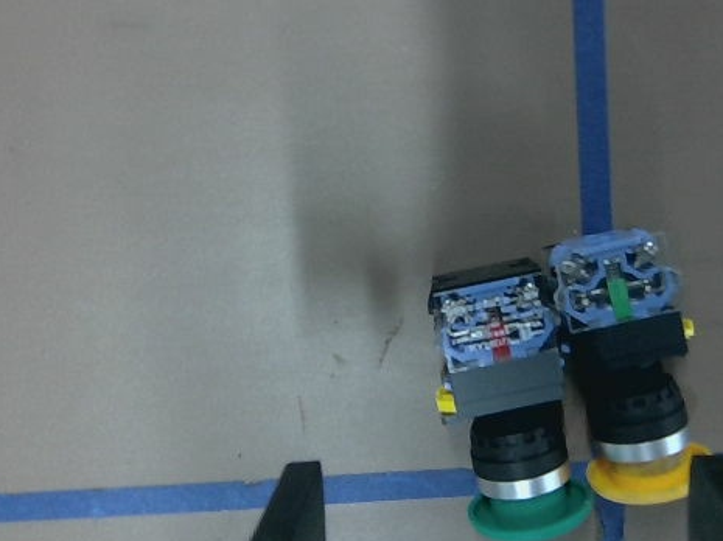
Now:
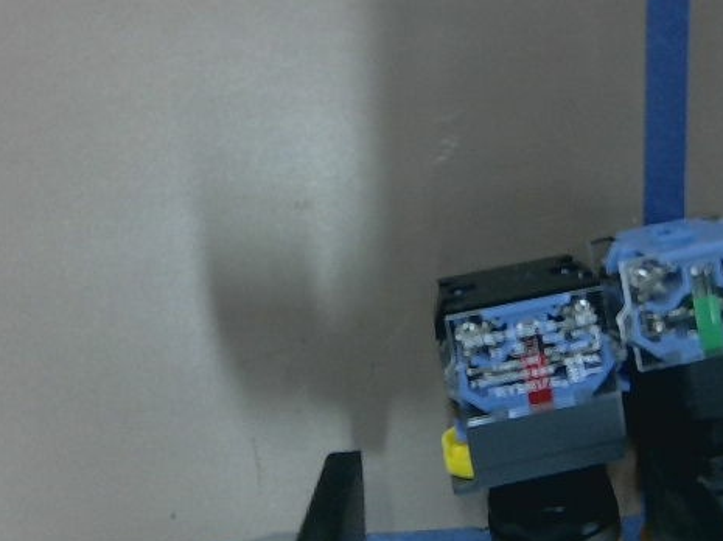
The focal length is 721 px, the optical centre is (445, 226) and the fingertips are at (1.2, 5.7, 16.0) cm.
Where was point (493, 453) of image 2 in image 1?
[468, 392]
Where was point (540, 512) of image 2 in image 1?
[507, 437]
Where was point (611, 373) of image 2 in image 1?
[551, 335]
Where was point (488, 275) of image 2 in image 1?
[468, 271]
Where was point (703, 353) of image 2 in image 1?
[616, 320]
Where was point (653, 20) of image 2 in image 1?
[581, 89]
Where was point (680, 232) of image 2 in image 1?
[604, 237]
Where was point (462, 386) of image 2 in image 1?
[445, 344]
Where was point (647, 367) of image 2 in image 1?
[576, 330]
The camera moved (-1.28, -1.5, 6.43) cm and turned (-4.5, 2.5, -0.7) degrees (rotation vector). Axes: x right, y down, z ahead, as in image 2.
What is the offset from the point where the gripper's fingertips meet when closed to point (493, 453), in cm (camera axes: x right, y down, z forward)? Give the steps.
Same point in image 1: (468, 392)
Lens distortion: small
Without the rotation = (468, 392) rotated by (4.5, -2.5, 0.7) degrees = (435, 333)
Shift in y = 333 - 453 = -120 px
Pixels from centre = 333 - 226 = 107 px
Depth = (focal length * move down - pixels from centre * move ahead) / shift = (721 * (-1.5) - 107 * 6.43) / (-120) = (-1081.5 - 688.01) / (-120) = -1769.51 / (-120) = 14.7 cm
Right of the camera = (x - centre x) * depth / focal length = (493 - 445) * 14.7 / 721 = 1.0 cm
Down from the camera = (y - centre y) * depth / focal length = (453 - 226) * 14.7 / 721 = 4.6 cm
Offset = (right, down, depth) - fingertips = (1.0, 4.6, 14.7) - (1.2, 5.7, 16.0) = (-0.2, -1.1, -1.3) cm
Is that point where the fingertips would close? maybe
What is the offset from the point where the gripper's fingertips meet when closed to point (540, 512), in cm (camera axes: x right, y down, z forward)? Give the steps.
Same point in image 1: (507, 437)
Lens distortion: small
Without the rotation = (507, 437) rotated by (4.5, -2.5, 0.7) degrees = (472, 377)
Shift in y = 377 - 512 = -135 px
Pixels from centre = 377 - 226 = 151 px
Depth = (focal length * move down - pixels from centre * move ahead) / shift = (721 * (-1.5) - 151 * 6.43) / (-135) = (-1081.5 - 970.93) / (-135) = -2052.43 / (-135) = 15.2 cm
Right of the camera = (x - centre x) * depth / focal length = (540 - 445) * 15.2 / 721 = 2.0 cm
Down from the camera = (y - centre y) * depth / focal length = (512 - 226) * 15.2 / 721 = 6.0 cm
Offset = (right, down, depth) - fingertips = (2.0, 6.0, 15.2) - (1.2, 5.7, 16.0) = (0.8, 0.3, -0.8) cm
Is that point where the fingertips would close? yes
